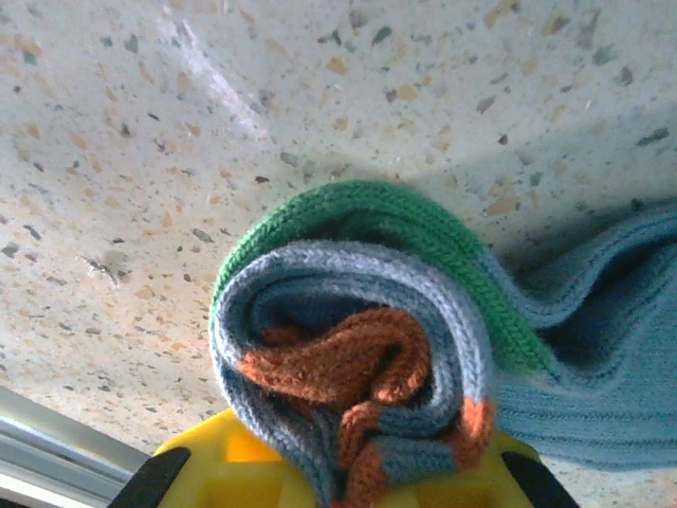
How far does the camera sit from the surface at (548, 302)?
Options: 12.3 inches | 25.2 inches | 3.0 inches | 6.1 inches
Answer: 3.0 inches
How far back from the lens is the surface at (179, 235)?
Options: 6.9 inches | 14.1 inches | 3.4 inches
Answer: 3.4 inches
As seen in the photo, which lies farther from the camera: the surface at (16, 221) or the surface at (437, 374)?
Options: the surface at (16, 221) | the surface at (437, 374)
Answer: the surface at (16, 221)
What is the depth value of the blue sock at pixel (360, 339)?
Options: 2.7 inches | 0.7 inches | 0.4 inches | 1.4 inches
Answer: 2.7 inches
At what distance from the camera does the surface at (4, 130) appear?
Options: 1.9 inches | 2.9 inches | 4.3 inches
Answer: 2.9 inches
So how far away from us is the surface at (517, 305) in this picture?
Options: 2.9 inches | 0.6 inches | 1.4 inches | 0.3 inches
Answer: 2.9 inches
